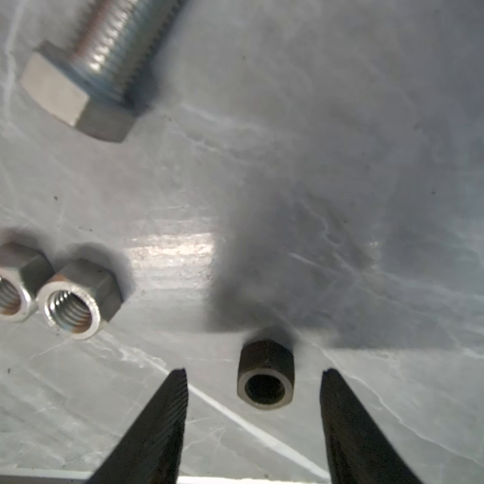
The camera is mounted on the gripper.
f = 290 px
Input: Which side edge of the image does the silver screw at (80, 81) fail to be nearer to than the black nut at (267, 360), left or right?
Output: Right
Input: Scanning this photo from top to bottom, which do you reach first, the black nut at (267, 360) or the silver screw at (80, 81)?
Output: The silver screw
Input: Looking from the bottom of the picture upward, is the silver screw at (80, 81) seen earlier than the silver nut at (6, 277)?
Output: No
Input: If your gaze crosses the photo side to side and lands on the silver screw at (80, 81) earlier than the black nut at (267, 360), which edge is it heading toward, left or right?
Output: Right
Input: With the camera turning rightward, would whatever is at the centre of the current view leave the shot later or earlier than the silver nut at (6, 277)?
Output: Later
Input: If the robot must leave behind whichever item appears nearer the bottom of the photo, which of the silver nut at (6, 277) or the black nut at (267, 360) does it take?
Output: The silver nut
